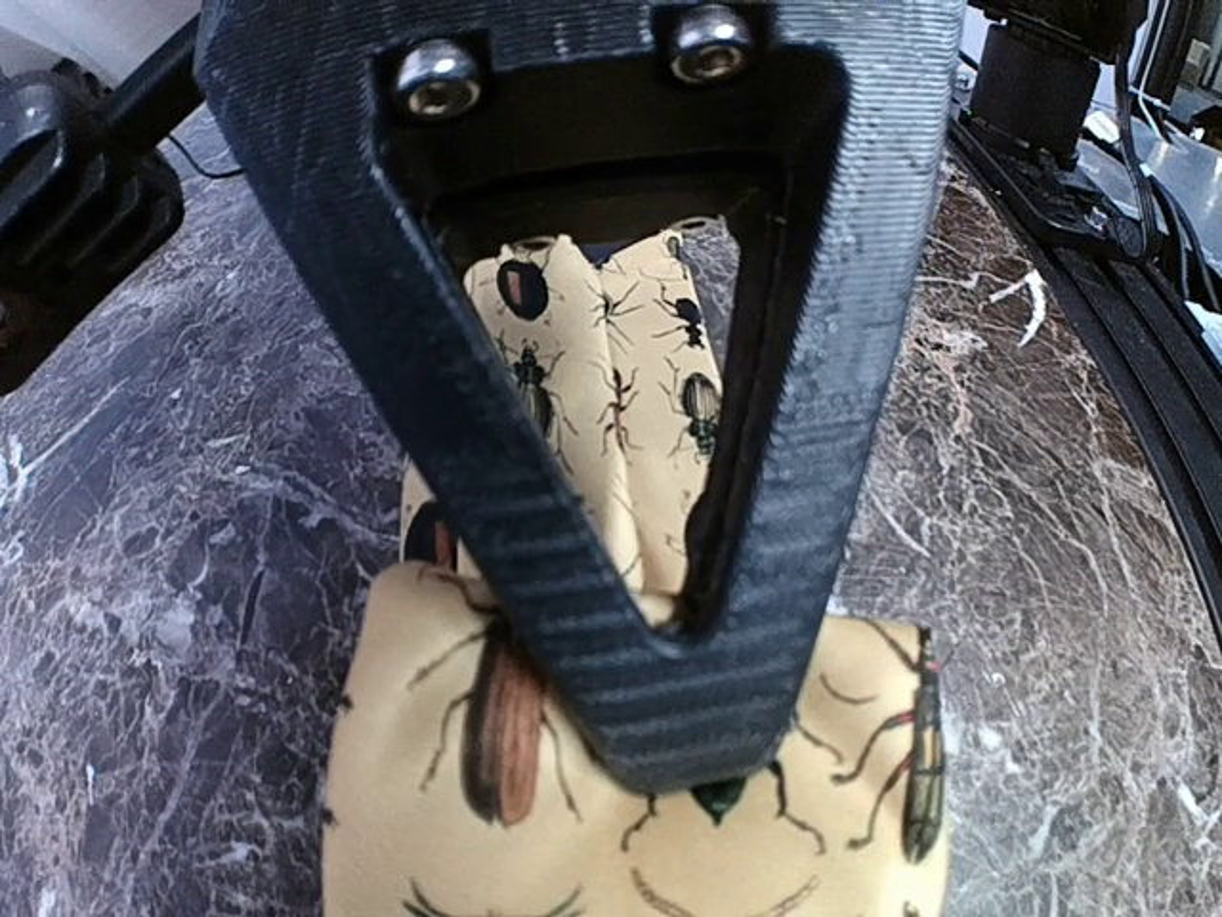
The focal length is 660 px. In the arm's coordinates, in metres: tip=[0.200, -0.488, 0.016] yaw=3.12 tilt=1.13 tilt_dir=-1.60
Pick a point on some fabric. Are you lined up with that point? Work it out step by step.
Fabric: at (472, 807)
Going straight down, the gripper lands at: (610, 808)
Offset right in the picture ≈ -0.012 m
Offset up in the picture ≈ -0.009 m
Picture right, in the arm's axes = (cos(yaw), sin(yaw)) = (cos(3.12), sin(3.12)) = (-1.000, 0.022)
Picture up, in the arm's axes = (-sin(yaw), cos(yaw)) = (-0.022, -1.000)
Move = offset right × picture right + offset up × picture up = -0.012 × (-1.000, 0.022) + (-0.009) × (-0.022, -1.000) = (0.012, 0.009) m
Target = tip + move = (0.200, -0.488) + (0.012, 0.009) = (0.212, -0.479) m
Length of the move = √(0.012² + 0.009²) = 0.015 m
Lined up (within 0.02 m)? 0.015 < 0.02, so yes
